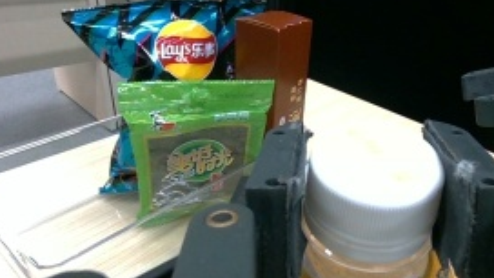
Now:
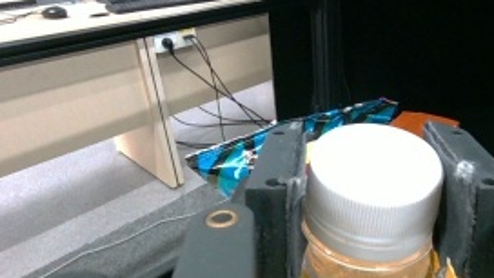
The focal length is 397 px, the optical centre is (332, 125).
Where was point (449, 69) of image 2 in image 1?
[389, 40]
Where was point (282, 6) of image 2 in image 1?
out of view
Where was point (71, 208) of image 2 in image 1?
[0, 137]
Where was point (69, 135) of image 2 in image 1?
[1, 58]
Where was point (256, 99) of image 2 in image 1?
hidden
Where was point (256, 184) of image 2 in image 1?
on the gripper
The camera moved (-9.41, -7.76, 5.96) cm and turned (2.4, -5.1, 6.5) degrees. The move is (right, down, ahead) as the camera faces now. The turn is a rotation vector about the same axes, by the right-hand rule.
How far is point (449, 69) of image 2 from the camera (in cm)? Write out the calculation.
Match in image 1: (389, 40)
Lens distortion: small
Without the rotation = (389, 40) rotated by (-2.4, 5.1, -6.5) degrees = (416, 48)
Parallax in x = 416 - 449 = -33 px
Pixels from centre = 416 - 332 = 84 px
Depth = (focal length * move right - pixels from centre * move ahead) / parallax = (397 * (-9.41) - 84 * 5.96) / (-33) = (-3735.77 - 500.64) / (-33) = -4236.41 / (-33) = 128.4 cm
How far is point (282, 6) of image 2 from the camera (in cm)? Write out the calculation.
Match in image 1: out of view, so can't triangulate
Depth ~ 126.5 cm
